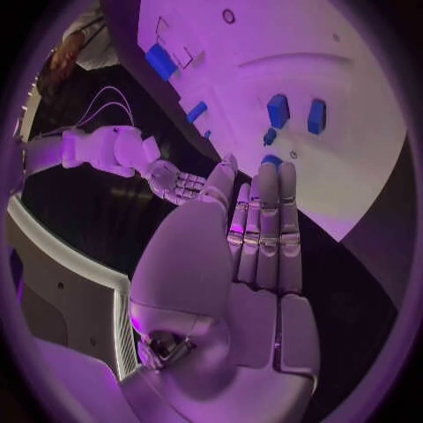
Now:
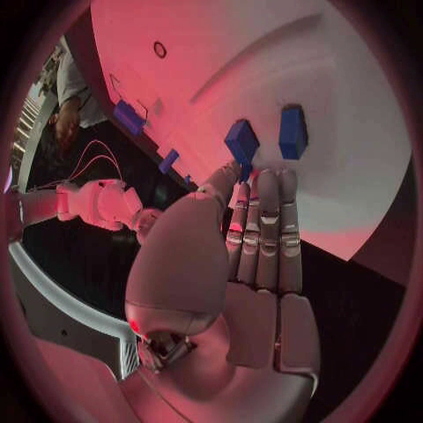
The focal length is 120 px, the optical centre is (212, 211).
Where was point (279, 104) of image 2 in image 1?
[311, 95]
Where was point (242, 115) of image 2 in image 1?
[282, 92]
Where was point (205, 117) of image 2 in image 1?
[248, 82]
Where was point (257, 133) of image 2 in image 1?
[290, 109]
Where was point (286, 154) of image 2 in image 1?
[311, 129]
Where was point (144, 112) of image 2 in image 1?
[188, 60]
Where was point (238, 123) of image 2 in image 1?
[278, 96]
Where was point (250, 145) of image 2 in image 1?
[284, 116]
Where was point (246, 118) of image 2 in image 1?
[285, 95]
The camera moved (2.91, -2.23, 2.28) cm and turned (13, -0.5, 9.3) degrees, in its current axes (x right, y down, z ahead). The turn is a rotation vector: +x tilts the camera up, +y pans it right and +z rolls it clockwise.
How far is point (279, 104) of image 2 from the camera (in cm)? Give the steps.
Match in image 1: (311, 95)
Lens distortion: too large to triangulate
Estimated depth ~ 4.7 cm
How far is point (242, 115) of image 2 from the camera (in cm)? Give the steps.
Match in image 1: (282, 92)
Lens distortion: too large to triangulate
Estimated depth ~ 7.0 cm
